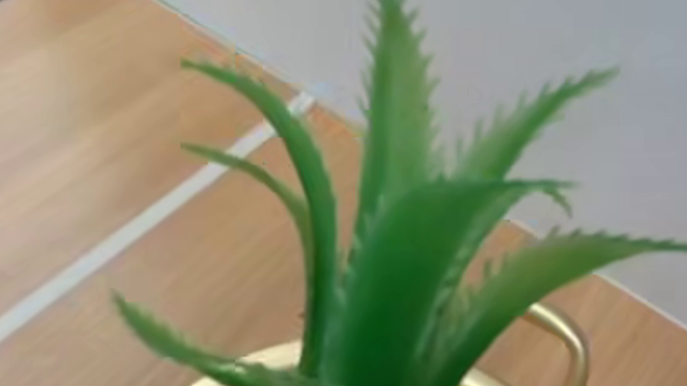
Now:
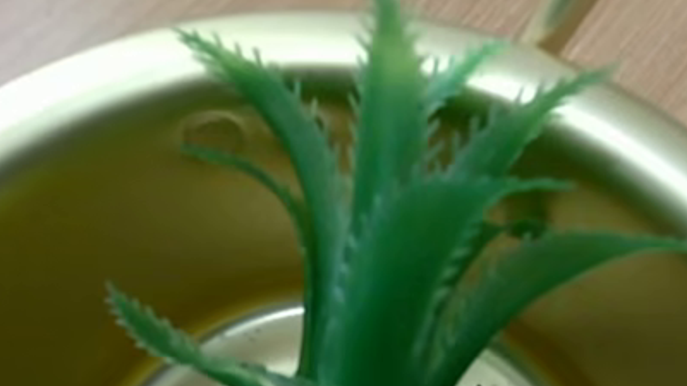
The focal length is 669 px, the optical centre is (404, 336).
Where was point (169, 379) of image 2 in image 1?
out of view
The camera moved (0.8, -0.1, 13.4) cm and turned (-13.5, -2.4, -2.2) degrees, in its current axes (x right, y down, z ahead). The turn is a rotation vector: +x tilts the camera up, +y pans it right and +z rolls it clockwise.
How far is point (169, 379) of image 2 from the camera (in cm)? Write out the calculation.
Match in image 1: out of view, so can't triangulate
Depth ≈ 15.8 cm
